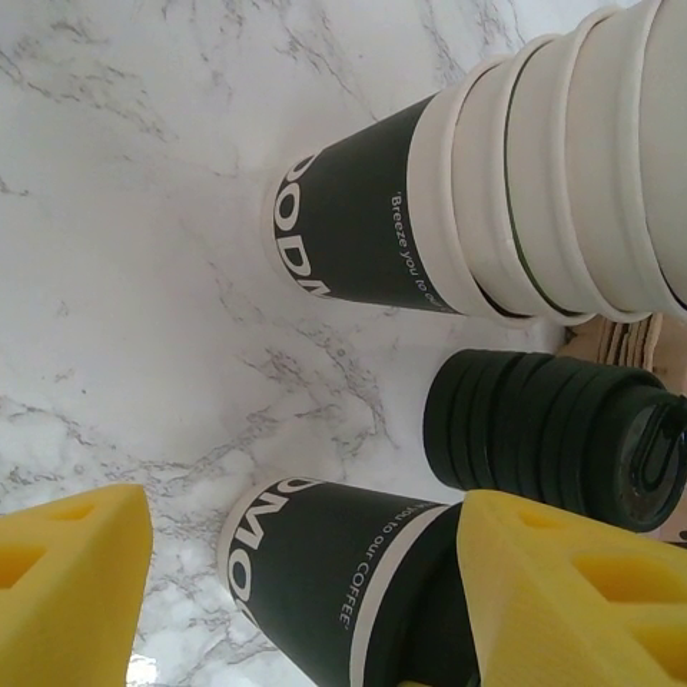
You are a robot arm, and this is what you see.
**Question:** how far ahead of the gripper tips is the cup seen at x=327, y=564 along its axis
**Answer:** 57 millimetres

**Question:** What horizontal-and-vertical displacement aligns the gripper with the cup seen at x=327, y=564?
**Answer:** 6 millimetres to the right, then 84 millimetres down

